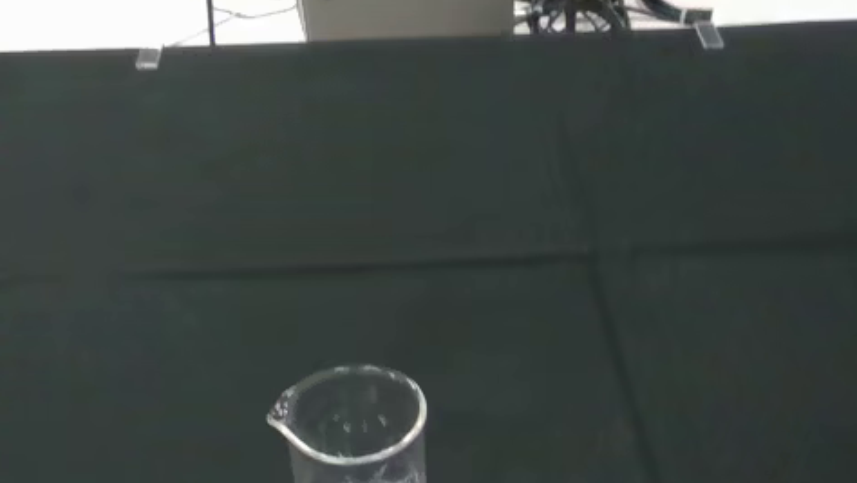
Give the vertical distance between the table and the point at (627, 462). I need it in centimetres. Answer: 0.0 centimetres
